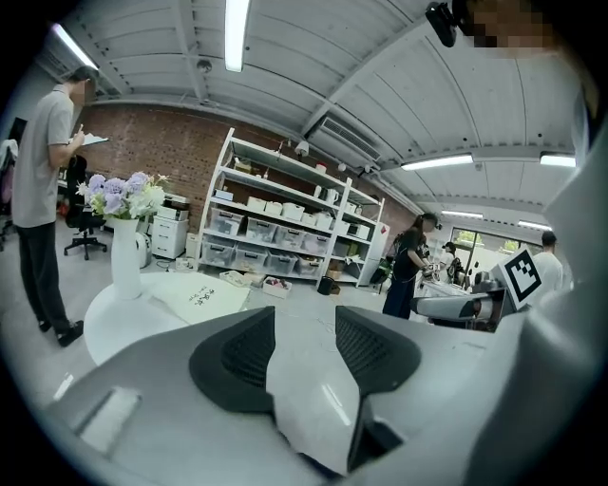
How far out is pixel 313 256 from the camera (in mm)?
2411

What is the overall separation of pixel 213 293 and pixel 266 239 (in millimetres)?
1566

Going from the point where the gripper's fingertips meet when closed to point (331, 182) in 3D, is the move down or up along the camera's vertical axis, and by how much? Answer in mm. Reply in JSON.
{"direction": "up", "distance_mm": 1003}

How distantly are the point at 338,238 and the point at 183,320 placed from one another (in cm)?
265.3

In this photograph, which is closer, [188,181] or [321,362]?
[321,362]

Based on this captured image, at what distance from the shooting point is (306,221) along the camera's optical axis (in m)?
2.144

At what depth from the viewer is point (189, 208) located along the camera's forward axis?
198.5cm

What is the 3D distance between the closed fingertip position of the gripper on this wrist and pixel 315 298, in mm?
2052

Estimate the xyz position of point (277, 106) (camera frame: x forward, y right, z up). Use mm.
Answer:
(1914, -500, 2273)

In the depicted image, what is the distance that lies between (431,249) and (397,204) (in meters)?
2.222

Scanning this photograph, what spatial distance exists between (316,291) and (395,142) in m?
2.896

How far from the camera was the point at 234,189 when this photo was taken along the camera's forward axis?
2171mm

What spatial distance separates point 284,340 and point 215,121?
334.2 cm

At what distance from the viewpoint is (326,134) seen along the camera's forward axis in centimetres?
203.7

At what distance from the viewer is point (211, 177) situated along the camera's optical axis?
6.686 ft

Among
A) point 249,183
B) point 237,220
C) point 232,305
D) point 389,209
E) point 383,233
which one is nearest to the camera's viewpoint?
point 232,305

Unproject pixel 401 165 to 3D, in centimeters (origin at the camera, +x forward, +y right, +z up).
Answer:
(214.0, 168.9, 132.2)

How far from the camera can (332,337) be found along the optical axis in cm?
125.3

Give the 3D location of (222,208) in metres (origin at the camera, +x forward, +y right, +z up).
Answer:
(2.052, -1.330, 0.487)

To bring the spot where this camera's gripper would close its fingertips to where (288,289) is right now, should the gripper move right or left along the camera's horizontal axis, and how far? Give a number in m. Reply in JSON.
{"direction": "left", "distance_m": 0.249}

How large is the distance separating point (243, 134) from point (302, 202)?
1.641m

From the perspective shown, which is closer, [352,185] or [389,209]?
[352,185]

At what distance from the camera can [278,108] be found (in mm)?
1953

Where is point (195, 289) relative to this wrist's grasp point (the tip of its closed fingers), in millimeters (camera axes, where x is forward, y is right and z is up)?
(310, -405, -125)

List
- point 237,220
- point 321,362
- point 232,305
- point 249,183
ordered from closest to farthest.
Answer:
point 232,305
point 321,362
point 237,220
point 249,183

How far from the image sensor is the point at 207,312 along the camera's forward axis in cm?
34.5
